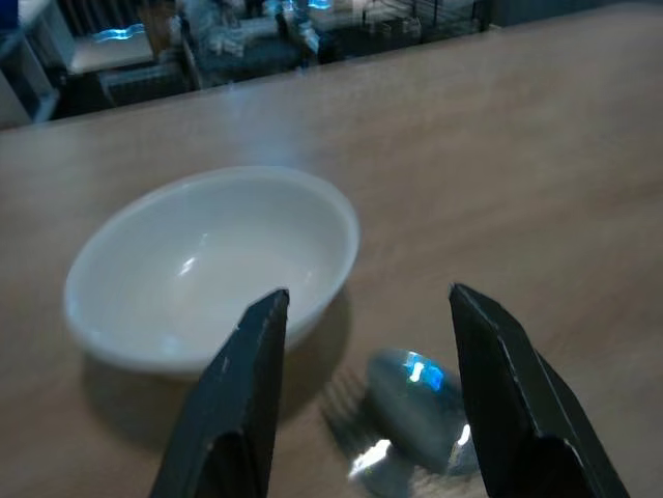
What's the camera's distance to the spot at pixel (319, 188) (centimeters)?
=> 24.4 cm.
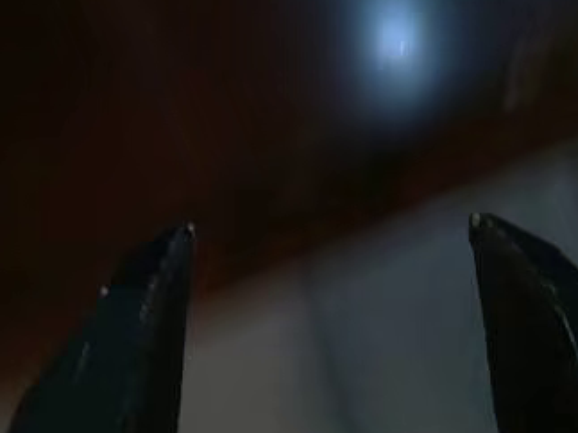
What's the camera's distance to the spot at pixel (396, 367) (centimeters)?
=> 88.9 cm.
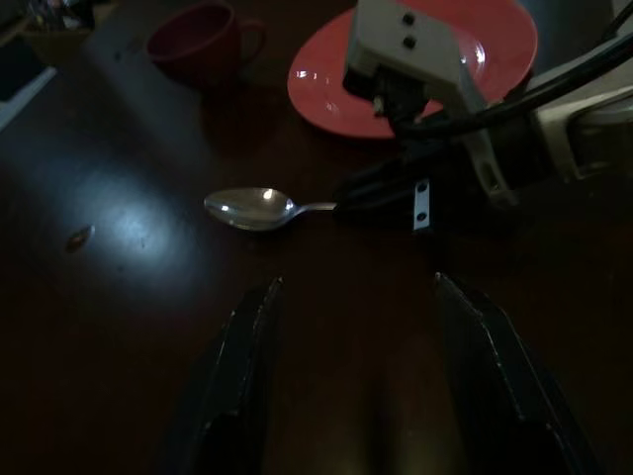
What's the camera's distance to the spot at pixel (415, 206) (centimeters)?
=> 22.6 cm.
